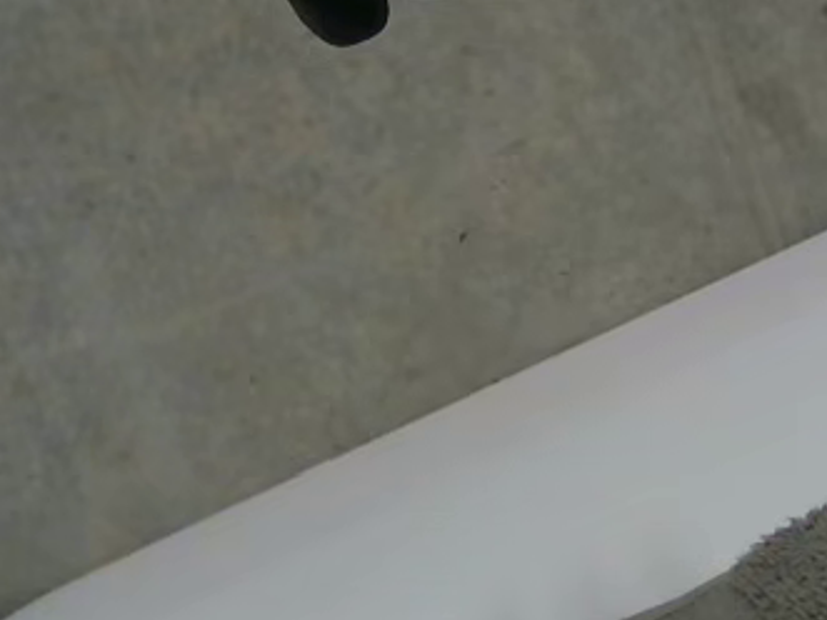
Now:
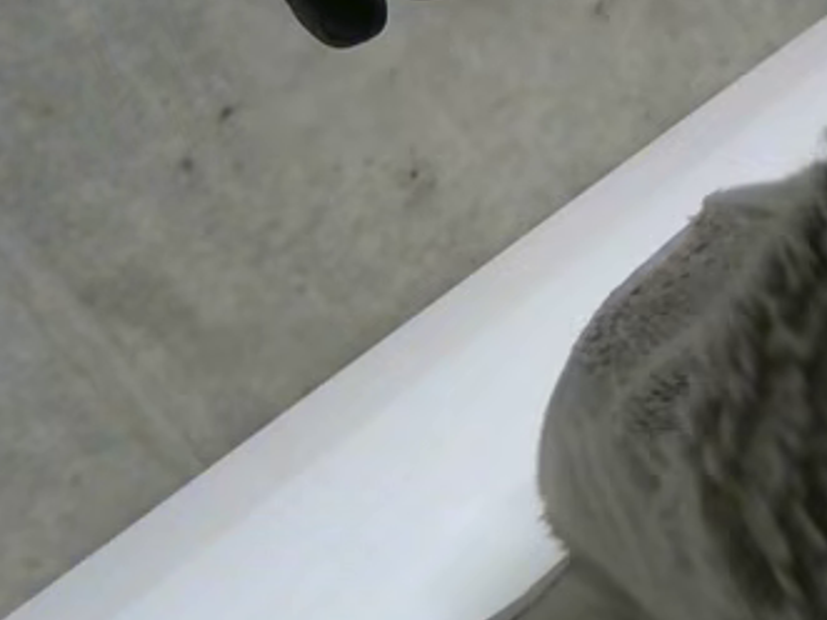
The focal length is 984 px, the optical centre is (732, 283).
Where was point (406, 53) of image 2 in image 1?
out of view
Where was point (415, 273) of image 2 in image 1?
out of view
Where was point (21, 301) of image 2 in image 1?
[705, 86]
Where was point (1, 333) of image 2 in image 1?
[688, 107]
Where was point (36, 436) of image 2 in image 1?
[691, 188]
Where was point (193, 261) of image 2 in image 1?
[814, 86]
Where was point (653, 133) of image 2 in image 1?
out of view
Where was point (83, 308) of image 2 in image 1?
[739, 103]
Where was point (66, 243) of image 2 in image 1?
[740, 51]
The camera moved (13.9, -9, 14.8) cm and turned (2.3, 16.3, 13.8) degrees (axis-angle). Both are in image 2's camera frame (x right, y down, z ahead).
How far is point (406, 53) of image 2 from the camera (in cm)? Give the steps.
Match in image 1: out of view, so can't triangulate
Estimated depth ≈ 65.6 cm
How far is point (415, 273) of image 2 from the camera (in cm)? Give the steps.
Match in image 1: out of view, so can't triangulate
Estimated depth ≈ 65.4 cm
